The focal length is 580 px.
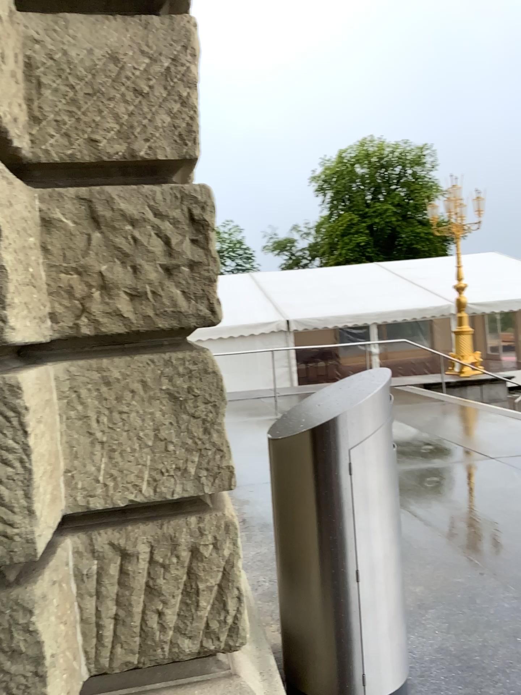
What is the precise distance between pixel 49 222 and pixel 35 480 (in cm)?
76

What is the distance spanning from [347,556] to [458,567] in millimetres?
1586

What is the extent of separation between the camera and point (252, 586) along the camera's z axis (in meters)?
3.36

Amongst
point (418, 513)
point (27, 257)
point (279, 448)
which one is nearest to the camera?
point (27, 257)

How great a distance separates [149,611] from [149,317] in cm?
88

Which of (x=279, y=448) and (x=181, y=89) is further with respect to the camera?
(x=279, y=448)

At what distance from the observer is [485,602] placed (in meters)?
2.94

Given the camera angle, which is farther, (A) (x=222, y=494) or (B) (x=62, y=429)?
(A) (x=222, y=494)

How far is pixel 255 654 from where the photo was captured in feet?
6.67

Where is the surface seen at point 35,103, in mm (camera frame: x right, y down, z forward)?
(-653, -699, 1676)

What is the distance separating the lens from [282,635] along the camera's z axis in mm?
2309

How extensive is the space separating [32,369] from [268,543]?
2988mm

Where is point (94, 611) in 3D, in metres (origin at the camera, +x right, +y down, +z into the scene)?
(-0.50, 0.79, 1.73)

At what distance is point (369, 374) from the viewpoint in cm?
223

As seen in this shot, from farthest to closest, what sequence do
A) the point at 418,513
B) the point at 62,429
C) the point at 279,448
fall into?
the point at 418,513
the point at 279,448
the point at 62,429

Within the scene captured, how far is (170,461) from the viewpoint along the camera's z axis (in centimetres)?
176

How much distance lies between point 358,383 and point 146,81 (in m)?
1.28

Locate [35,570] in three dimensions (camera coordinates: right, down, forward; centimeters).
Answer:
(-55, 54, 141)

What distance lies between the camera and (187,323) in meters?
1.77

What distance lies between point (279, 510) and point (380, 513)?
375 millimetres

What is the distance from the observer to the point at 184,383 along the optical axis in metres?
1.77

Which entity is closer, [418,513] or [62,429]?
[62,429]

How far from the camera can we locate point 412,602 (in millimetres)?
2979
